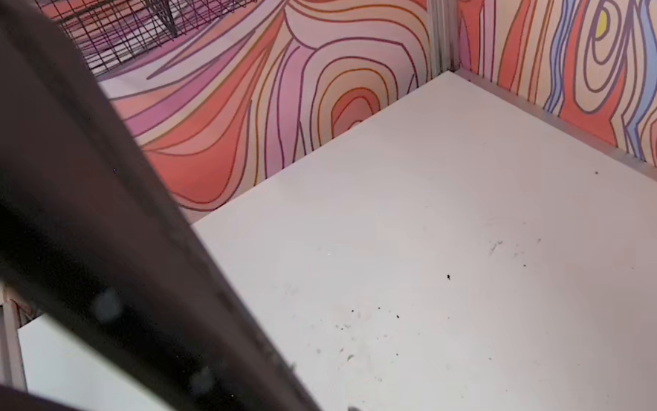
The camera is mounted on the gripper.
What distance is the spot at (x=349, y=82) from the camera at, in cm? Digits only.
80
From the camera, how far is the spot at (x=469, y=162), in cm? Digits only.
67
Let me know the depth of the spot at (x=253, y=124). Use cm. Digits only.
74
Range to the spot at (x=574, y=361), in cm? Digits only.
45
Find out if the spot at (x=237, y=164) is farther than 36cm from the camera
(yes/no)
Yes.
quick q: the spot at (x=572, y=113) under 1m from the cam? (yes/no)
Yes.
